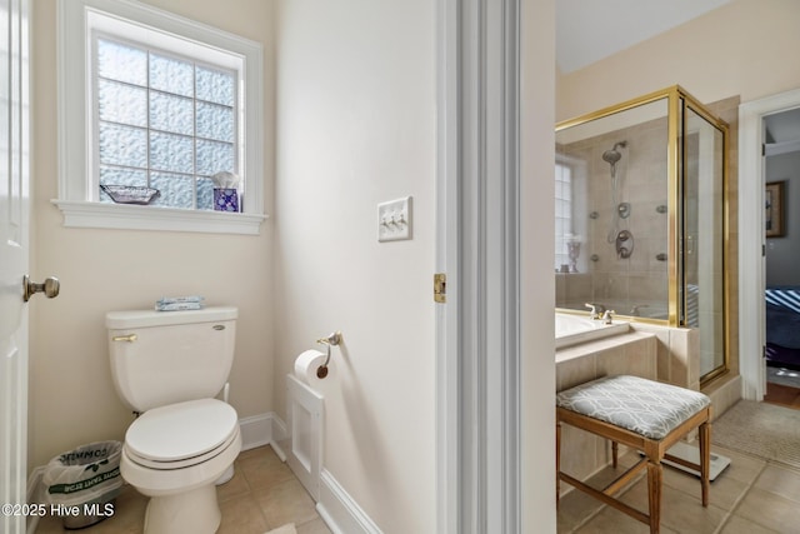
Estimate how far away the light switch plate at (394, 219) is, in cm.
104.1
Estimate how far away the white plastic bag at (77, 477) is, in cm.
138.2
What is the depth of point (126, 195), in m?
1.684
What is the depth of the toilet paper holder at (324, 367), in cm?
133.1
